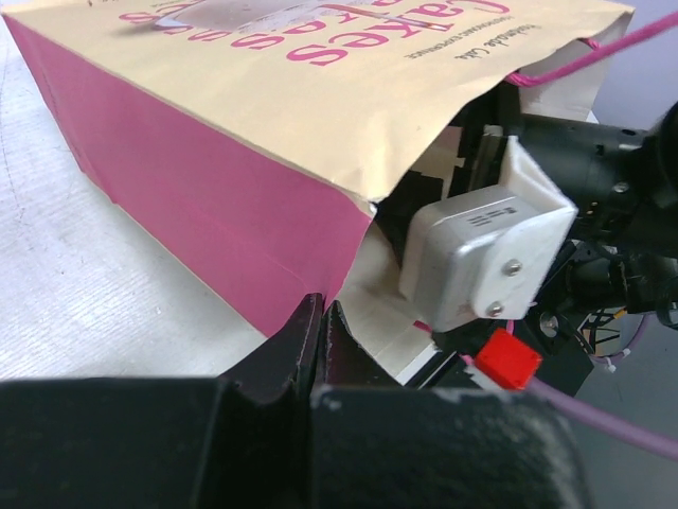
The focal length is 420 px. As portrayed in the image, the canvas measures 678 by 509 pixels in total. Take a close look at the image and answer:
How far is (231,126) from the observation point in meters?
0.12

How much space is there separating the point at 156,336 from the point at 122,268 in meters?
0.06

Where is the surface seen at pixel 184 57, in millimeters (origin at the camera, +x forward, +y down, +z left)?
(160, -78, 59)

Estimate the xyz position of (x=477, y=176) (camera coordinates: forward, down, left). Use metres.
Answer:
(0.175, -0.035, -0.059)

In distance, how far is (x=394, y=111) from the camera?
111 mm

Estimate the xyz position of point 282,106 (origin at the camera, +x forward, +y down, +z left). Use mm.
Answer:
(125, -46, 16)

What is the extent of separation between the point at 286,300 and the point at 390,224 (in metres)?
0.12

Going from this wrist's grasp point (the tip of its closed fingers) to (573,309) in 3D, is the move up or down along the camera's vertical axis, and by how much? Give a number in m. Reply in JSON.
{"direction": "down", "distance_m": 0.043}

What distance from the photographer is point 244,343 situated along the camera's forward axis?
0.34 m

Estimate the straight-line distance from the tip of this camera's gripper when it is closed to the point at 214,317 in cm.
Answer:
21.1

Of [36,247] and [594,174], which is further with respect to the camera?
[36,247]

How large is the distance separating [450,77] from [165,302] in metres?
0.28

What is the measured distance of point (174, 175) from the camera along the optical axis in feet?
0.55

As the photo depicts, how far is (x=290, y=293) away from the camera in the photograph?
5.99 inches

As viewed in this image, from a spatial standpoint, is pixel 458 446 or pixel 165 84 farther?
pixel 165 84

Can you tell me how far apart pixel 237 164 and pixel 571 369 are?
502 millimetres

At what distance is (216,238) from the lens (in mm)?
173

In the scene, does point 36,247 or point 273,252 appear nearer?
point 273,252

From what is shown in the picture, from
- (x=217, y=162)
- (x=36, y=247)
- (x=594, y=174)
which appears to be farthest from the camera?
(x=36, y=247)

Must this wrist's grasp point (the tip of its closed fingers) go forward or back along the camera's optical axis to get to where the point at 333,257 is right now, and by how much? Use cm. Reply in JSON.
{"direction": "back", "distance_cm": 2.9}

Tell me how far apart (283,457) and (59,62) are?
223 millimetres

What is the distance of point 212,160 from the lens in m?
0.14

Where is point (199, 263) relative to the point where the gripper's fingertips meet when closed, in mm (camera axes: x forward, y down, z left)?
(57, -15, 63)

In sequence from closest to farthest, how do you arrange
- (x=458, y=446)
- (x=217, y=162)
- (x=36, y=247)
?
(x=458, y=446) → (x=217, y=162) → (x=36, y=247)

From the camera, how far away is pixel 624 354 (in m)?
0.53

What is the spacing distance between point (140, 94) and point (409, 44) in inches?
3.89

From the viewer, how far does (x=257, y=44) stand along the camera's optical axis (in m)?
0.16
